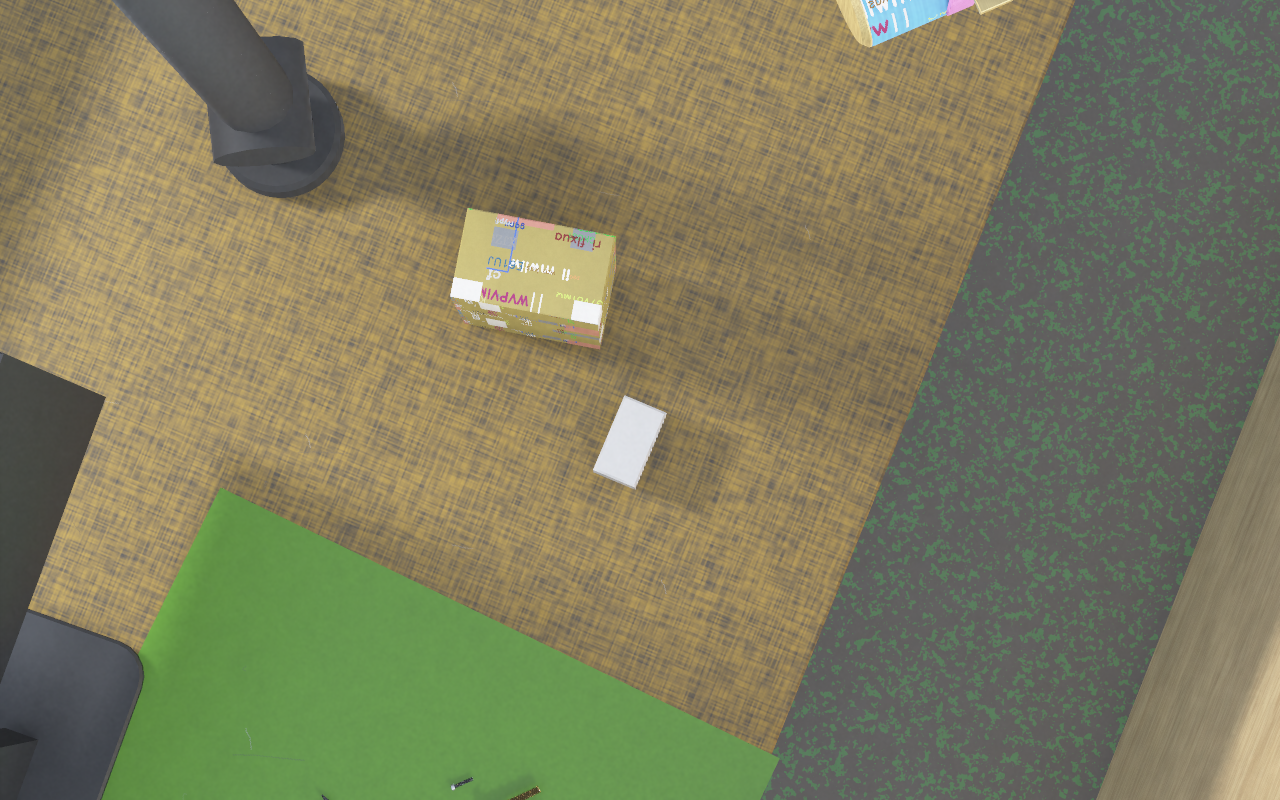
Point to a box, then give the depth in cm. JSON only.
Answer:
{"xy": [534, 278], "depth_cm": 189.6}

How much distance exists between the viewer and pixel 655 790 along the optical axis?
6.714 ft

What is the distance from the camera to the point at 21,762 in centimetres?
200.3

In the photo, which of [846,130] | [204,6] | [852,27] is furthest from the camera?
[846,130]

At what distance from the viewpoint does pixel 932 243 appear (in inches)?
81.78

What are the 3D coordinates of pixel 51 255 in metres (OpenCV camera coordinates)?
(-0.417, -0.102, 2.073)

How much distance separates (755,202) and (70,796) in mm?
636

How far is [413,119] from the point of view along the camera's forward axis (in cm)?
208.2

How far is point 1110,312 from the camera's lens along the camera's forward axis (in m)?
2.771

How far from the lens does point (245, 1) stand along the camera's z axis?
2087 millimetres

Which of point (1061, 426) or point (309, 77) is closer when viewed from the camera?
point (309, 77)

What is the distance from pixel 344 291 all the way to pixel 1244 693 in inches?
30.79

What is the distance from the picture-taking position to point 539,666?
6.734 ft

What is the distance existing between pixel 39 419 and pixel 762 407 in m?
0.525

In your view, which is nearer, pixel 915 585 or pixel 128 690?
pixel 128 690

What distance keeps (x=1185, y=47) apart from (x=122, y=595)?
124.4 cm

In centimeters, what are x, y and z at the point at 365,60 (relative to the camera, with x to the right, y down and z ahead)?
(-19.6, -24.2, 208.5)

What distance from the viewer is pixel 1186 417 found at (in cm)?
276.4
